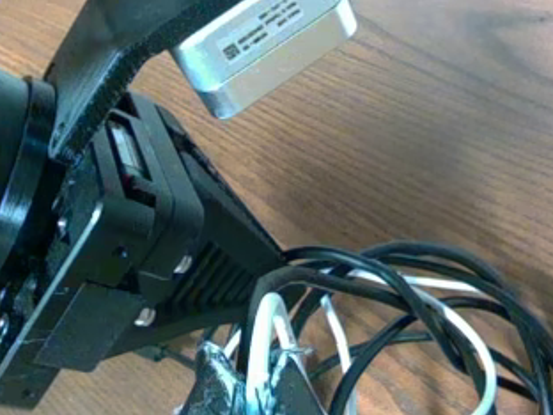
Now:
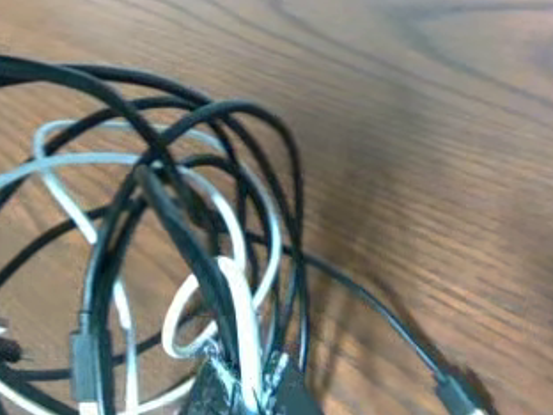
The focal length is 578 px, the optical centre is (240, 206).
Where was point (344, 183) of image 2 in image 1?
[419, 193]
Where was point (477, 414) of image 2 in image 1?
out of view
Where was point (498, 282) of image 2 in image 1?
out of view
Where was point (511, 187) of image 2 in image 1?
out of view
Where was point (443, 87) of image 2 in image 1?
[526, 100]
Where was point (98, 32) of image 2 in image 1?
hidden
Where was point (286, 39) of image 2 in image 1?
[357, 41]
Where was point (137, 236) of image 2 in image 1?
hidden
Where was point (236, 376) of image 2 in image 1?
on the gripper
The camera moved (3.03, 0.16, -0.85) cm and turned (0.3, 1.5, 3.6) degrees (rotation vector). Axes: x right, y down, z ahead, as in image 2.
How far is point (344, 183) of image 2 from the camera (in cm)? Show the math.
Match in image 1: (419, 193)
Lens distortion: small
With the camera's turn undone = (419, 193) rotated by (-0.3, -1.5, -3.6) degrees = (401, 185)
Disparity in x = 401 - 344 = 57 px
Pixels from centre = 401 - 240 = 161 px
Depth = (focal length * move right - pixels from centre * move ahead) / disparity = (578 * 3.03 - 161 * (-0.85)) / 57 = (1751.34 - (-136.85)) / 57 = 1888.19 / 57 = 33.1 cm
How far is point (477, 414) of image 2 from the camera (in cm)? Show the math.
Match in image 1: out of view, so can't triangulate
Estimated depth ≈ 24.1 cm
